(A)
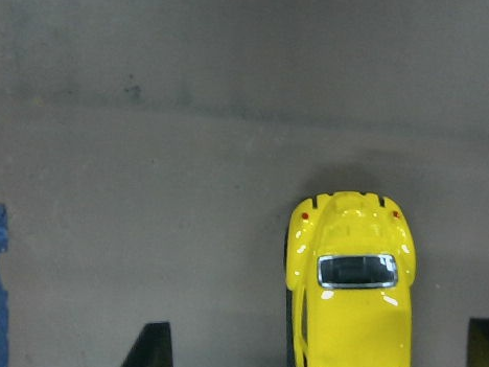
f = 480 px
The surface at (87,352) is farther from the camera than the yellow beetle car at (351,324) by 54 mm.
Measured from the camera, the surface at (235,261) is 196 mm away.
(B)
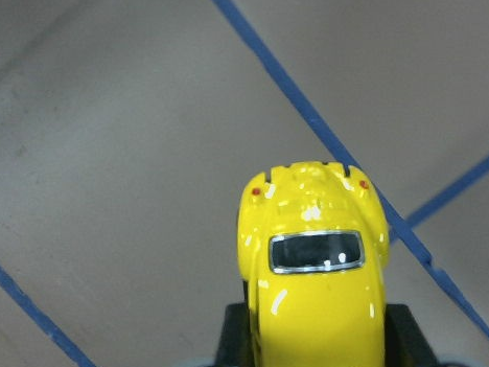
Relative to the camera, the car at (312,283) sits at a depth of 138 mm.
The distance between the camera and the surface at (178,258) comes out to 349 mm.
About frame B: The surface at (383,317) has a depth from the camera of 143 mm.
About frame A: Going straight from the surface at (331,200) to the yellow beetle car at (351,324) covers 41 mm.
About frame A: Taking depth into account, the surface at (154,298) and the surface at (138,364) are 77 mm apart.
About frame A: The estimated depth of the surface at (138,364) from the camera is 126 mm.
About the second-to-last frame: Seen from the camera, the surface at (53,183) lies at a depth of 194 mm.
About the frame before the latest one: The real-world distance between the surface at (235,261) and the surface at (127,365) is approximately 76 mm.
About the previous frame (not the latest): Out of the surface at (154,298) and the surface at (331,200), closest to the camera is the surface at (331,200).
